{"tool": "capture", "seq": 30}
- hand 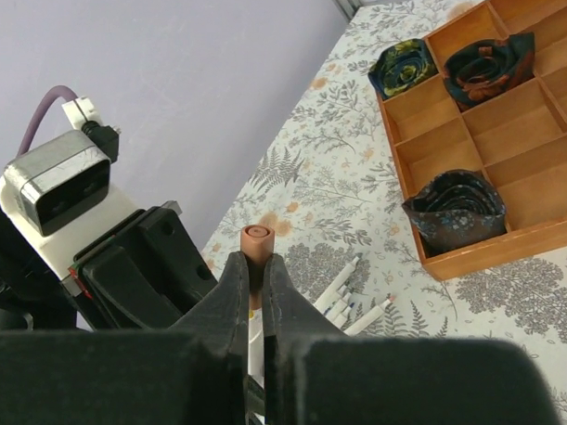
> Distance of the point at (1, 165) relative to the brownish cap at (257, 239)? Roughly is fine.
594 millimetres
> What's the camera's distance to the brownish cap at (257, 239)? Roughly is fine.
133 millimetres
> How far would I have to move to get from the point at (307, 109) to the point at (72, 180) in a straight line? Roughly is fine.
628 millimetres
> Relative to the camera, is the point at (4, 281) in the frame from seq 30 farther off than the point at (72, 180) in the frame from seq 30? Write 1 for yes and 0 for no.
1
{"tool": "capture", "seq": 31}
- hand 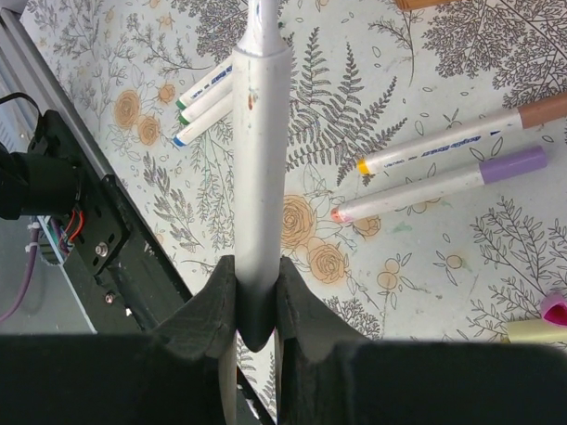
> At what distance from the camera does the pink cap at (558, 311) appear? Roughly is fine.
196 millimetres
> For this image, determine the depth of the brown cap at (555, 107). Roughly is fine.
212 millimetres
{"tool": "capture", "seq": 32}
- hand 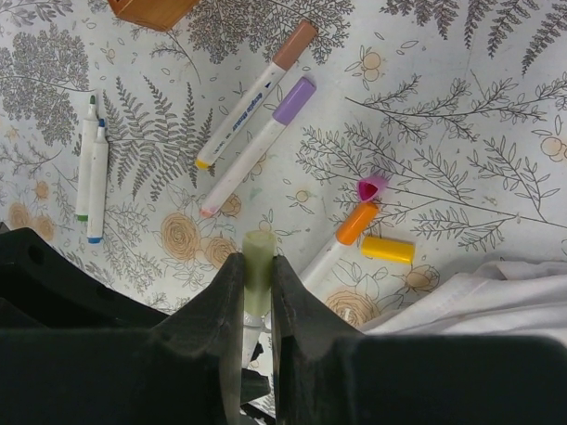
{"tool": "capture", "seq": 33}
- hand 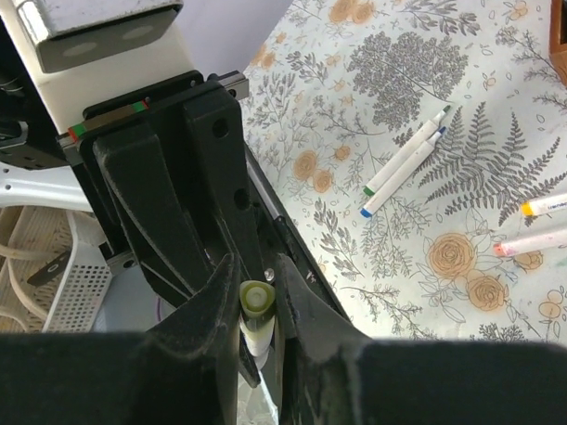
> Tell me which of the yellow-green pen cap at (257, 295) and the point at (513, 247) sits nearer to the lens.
The yellow-green pen cap at (257, 295)
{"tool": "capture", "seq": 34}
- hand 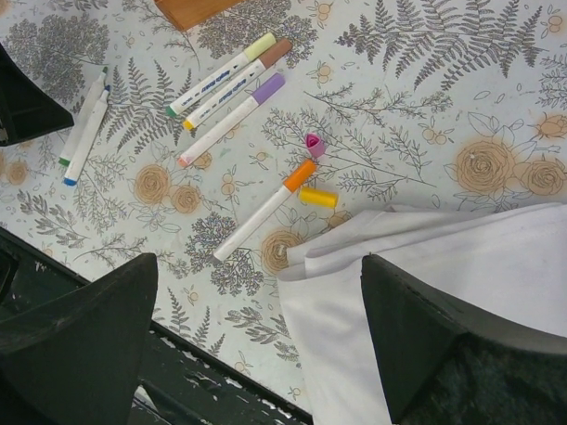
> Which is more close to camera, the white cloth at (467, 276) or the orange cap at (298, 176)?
The white cloth
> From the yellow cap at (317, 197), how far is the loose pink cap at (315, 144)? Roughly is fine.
43 millimetres
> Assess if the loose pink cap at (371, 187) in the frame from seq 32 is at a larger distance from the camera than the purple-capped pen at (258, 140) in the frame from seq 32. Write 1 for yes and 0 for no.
0
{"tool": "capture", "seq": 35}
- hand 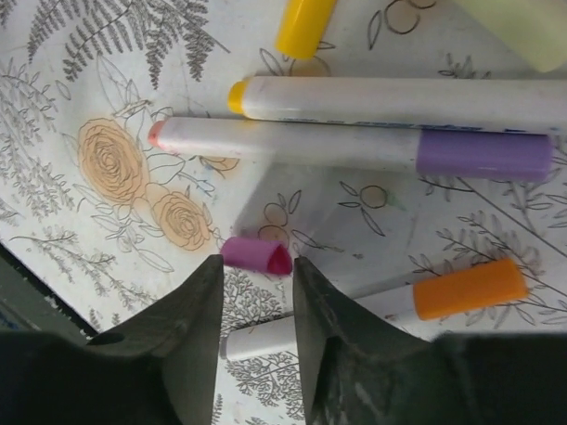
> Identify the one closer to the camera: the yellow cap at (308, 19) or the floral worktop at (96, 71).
The yellow cap
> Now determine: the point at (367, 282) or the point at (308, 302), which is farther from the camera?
The point at (367, 282)
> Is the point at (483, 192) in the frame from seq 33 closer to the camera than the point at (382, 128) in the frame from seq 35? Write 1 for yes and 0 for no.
0
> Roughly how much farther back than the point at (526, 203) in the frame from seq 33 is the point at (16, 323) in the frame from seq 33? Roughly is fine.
381 millimetres
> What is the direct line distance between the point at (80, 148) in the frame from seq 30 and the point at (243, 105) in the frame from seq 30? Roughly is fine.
621 millimetres
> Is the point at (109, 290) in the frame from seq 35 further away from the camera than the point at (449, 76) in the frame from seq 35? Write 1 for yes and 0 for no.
1
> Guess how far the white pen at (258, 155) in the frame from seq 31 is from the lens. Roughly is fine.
93 millimetres
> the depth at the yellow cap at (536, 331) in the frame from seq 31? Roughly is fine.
213 millimetres
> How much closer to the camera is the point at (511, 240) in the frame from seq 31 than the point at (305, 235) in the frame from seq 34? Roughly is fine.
115 millimetres
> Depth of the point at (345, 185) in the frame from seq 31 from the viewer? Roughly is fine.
277 millimetres
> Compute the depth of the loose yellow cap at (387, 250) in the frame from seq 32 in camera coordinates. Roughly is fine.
247 millimetres
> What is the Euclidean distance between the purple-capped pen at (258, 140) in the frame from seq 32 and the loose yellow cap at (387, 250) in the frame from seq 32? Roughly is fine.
108 millimetres
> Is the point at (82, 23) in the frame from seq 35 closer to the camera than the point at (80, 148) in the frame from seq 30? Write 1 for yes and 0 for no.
1
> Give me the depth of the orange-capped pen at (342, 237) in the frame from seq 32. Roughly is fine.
255 millimetres
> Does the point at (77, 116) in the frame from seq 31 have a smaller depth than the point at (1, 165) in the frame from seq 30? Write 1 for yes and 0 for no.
1
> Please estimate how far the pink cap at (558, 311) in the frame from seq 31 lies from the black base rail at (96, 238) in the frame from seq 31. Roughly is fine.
378 millimetres
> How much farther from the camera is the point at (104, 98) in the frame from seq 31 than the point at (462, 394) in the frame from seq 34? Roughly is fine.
333 millimetres
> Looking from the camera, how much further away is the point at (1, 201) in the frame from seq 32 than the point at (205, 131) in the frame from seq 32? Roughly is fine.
123 millimetres
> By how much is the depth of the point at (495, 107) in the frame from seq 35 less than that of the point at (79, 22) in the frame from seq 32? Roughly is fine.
229 millimetres
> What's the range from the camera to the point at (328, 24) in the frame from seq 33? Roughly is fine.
547 millimetres
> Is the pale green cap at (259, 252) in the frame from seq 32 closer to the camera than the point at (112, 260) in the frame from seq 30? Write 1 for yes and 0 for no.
1
